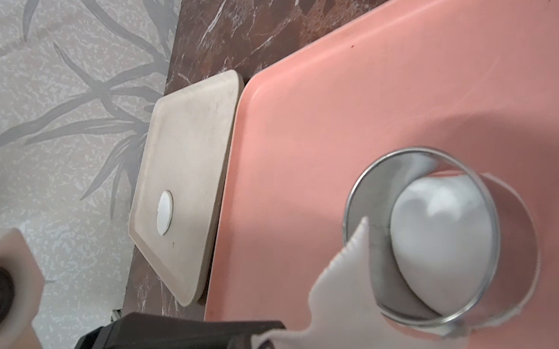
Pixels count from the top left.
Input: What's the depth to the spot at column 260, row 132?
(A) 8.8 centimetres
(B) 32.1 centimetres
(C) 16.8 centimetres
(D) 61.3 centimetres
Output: B
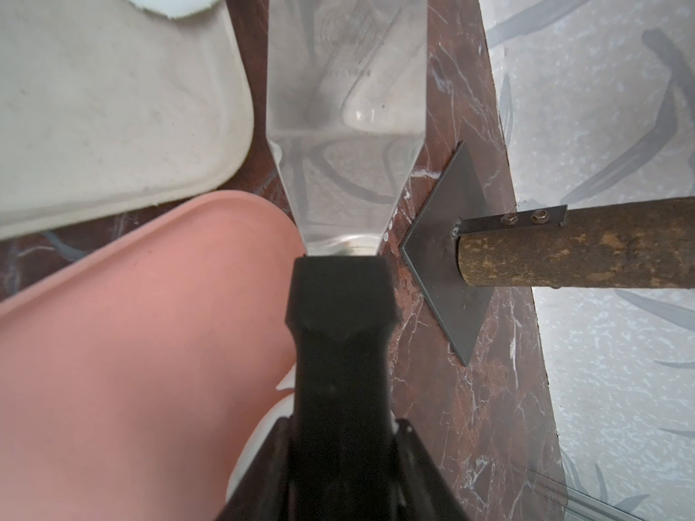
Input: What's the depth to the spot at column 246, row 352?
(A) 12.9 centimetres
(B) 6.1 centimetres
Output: A
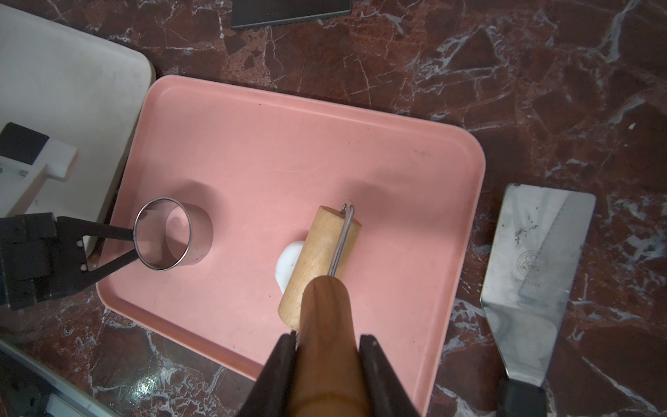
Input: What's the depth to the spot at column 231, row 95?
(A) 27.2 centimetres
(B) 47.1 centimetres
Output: A
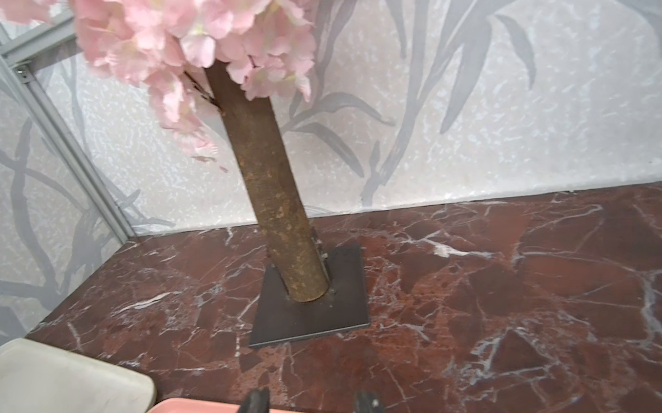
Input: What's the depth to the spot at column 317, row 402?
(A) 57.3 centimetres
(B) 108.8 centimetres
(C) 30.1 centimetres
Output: C
